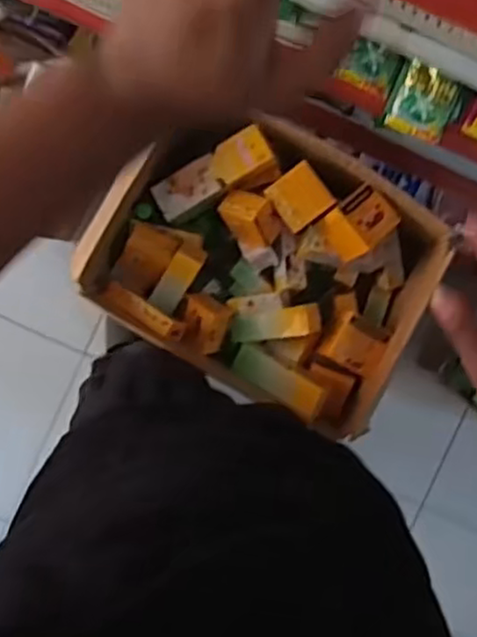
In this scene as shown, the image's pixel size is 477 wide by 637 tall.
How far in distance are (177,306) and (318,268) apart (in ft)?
0.73

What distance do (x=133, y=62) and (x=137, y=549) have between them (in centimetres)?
31.5

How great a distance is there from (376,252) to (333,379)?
18.9 cm

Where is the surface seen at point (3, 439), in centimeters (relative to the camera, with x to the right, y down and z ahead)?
(-47.9, 24.6, 147.2)

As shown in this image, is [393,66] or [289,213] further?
[289,213]

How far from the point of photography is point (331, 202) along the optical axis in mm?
917

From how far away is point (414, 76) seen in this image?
0.79m

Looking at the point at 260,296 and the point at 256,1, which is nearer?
the point at 256,1

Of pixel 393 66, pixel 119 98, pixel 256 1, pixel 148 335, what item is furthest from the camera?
pixel 148 335

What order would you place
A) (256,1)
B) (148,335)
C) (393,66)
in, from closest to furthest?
(256,1) < (393,66) < (148,335)

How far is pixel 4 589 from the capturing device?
0.45m

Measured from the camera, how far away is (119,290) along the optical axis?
3.076 ft

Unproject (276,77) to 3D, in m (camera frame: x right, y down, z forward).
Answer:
(0.018, -0.116, 0.333)

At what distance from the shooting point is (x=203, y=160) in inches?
36.90

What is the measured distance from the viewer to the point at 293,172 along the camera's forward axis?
0.91 meters

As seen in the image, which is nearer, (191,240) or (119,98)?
(119,98)

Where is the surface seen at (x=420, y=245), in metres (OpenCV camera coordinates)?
(0.264, -0.105, 1.001)

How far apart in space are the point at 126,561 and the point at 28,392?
1.06m

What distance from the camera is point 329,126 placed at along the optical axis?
1.03 metres

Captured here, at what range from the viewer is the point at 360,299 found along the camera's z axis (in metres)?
1.04

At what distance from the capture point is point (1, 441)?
1.47 meters

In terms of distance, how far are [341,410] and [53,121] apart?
0.71 metres

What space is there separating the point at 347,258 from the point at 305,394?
0.20 m
